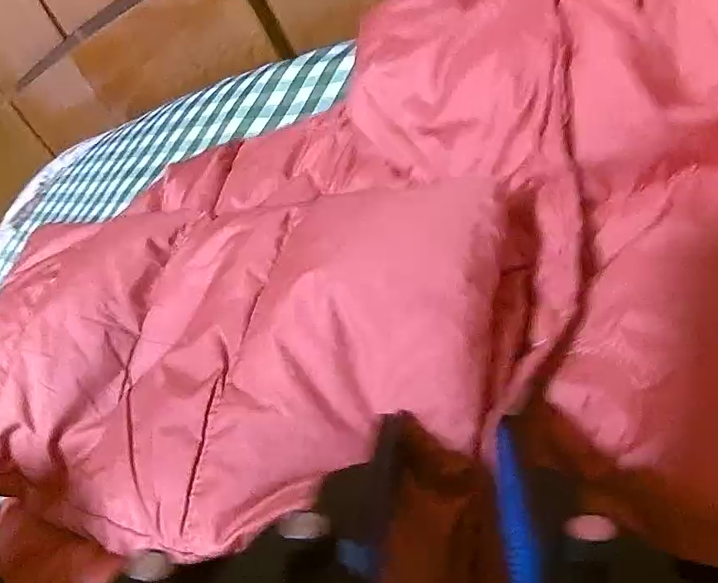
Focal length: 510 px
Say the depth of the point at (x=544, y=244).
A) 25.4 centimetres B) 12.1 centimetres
B)
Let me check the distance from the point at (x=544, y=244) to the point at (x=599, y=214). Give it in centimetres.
2.0 centimetres
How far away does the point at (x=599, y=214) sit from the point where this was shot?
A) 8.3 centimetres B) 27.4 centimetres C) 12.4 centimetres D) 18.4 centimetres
C)
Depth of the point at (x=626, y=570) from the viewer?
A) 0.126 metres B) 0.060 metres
B)
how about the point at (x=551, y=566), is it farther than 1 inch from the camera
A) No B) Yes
B)
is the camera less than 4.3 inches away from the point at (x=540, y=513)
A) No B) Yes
B)
